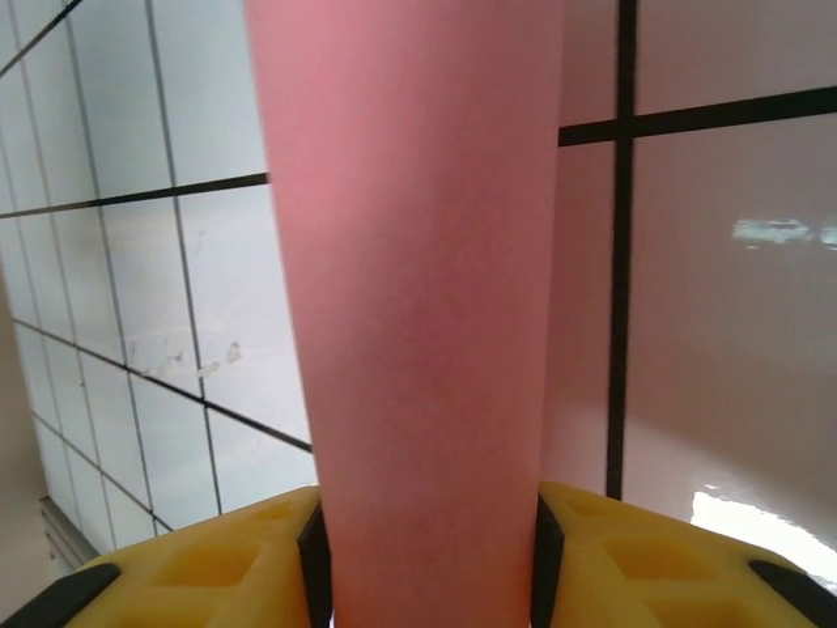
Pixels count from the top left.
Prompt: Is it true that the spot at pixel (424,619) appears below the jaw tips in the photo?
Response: Yes

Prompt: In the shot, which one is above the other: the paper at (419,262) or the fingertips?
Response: The paper at (419,262)

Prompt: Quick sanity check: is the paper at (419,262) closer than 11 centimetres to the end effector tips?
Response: Yes

